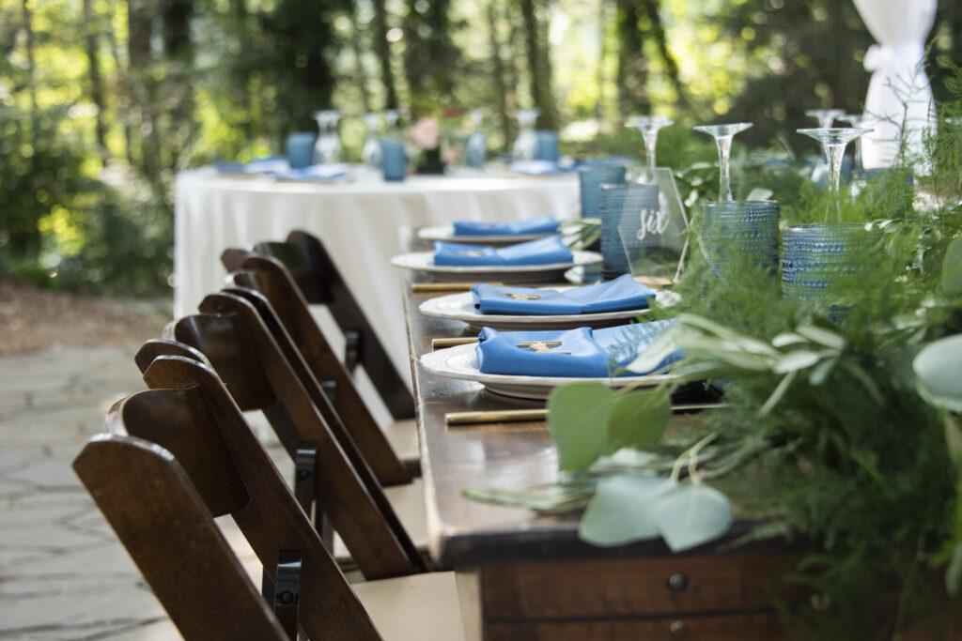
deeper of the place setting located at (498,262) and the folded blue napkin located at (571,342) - The place setting
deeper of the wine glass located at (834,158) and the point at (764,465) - The wine glass located at (834,158)
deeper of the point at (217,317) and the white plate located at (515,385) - The point at (217,317)
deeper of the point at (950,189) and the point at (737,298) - The point at (950,189)
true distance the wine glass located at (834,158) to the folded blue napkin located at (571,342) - 0.4 m
